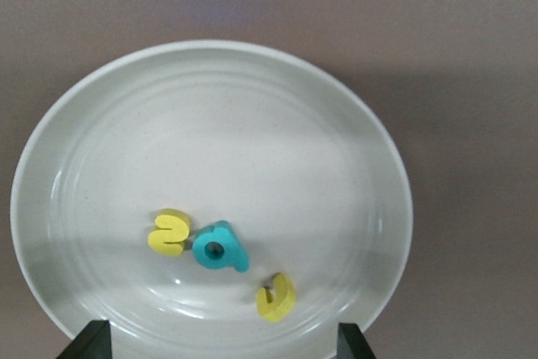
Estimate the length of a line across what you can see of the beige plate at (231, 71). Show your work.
Real size ≈ 19.4 cm
Edge pixels: (12, 234), (411, 197)
Size in pixels = sqrt((411 - 12)^2 + (234 - 197)^2) = 401 px
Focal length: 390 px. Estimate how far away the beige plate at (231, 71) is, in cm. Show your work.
Depth = focal length * real size / size in pixels = 390 * 19.4 / 401 = 18.9 cm
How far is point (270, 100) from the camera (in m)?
0.184
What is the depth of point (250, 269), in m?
0.226
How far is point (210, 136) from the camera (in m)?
0.193
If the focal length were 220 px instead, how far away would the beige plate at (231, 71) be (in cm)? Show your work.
Depth = focal length * real size / size in pixels = 220 * 19.4 / 401 = 10.6 cm
